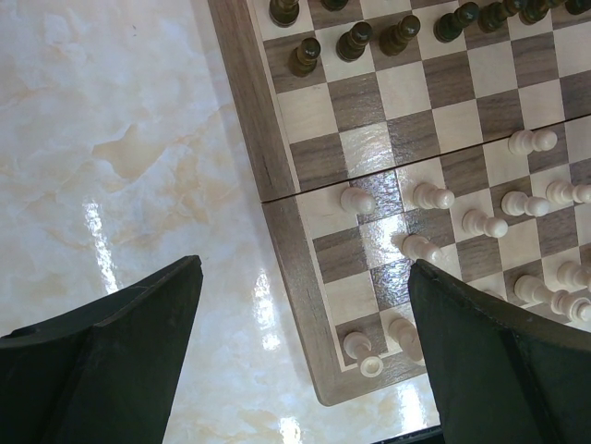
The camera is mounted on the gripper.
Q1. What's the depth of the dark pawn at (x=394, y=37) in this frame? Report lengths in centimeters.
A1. 20 cm

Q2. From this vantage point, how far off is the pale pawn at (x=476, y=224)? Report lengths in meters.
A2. 0.23 m

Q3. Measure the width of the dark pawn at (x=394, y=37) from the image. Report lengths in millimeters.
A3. 13 mm

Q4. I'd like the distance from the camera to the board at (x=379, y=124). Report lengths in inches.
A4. 9 in

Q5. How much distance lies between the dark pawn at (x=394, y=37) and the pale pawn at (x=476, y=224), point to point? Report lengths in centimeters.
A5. 13 cm

